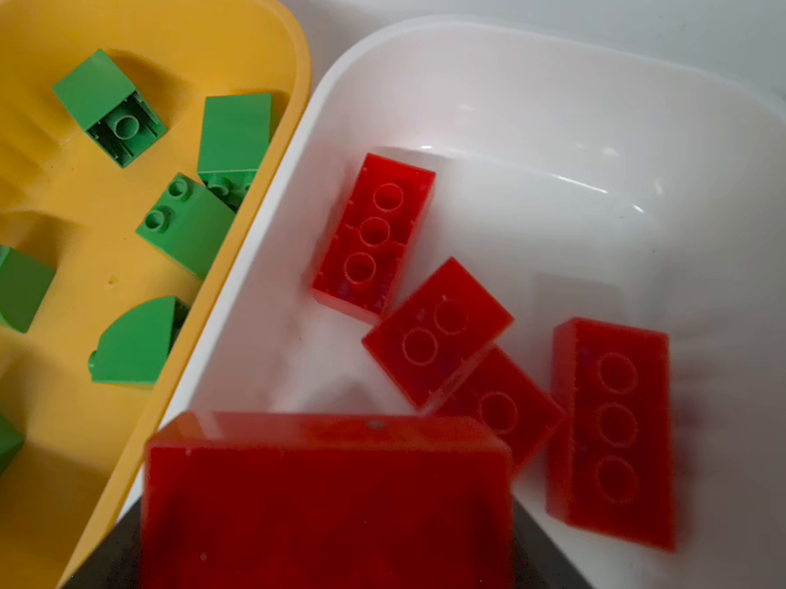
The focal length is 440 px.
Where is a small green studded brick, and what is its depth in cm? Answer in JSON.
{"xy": [103, 101], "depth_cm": 21.4}
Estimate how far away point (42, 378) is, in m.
0.20
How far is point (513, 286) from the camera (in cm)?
18.8
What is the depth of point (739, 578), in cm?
11.6
